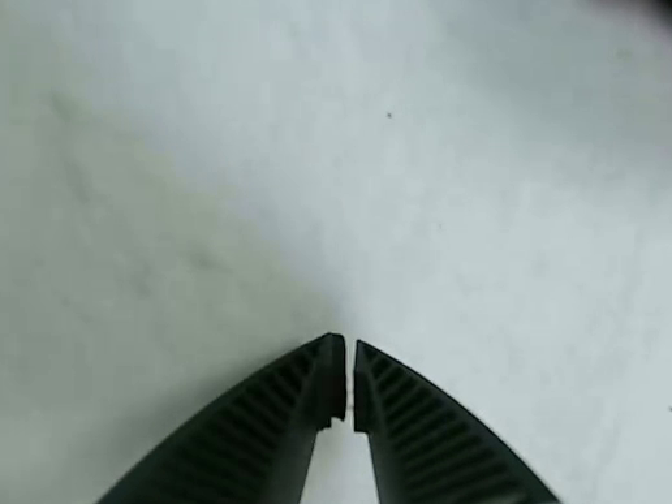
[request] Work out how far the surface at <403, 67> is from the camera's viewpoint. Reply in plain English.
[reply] 0.132m, roughly.
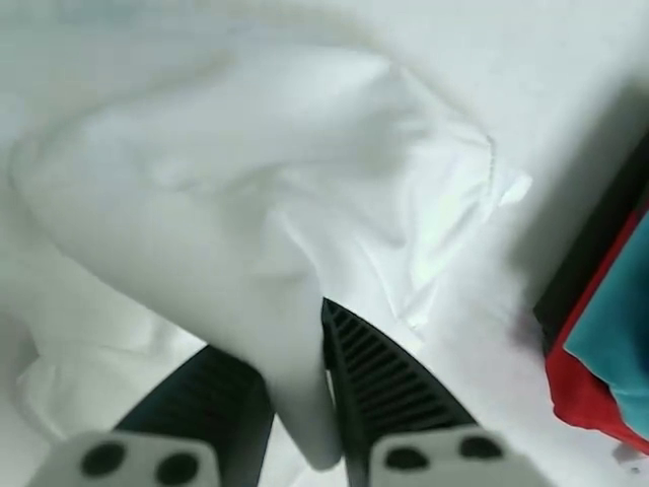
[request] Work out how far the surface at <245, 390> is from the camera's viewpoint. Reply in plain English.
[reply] 0.096m, roughly.
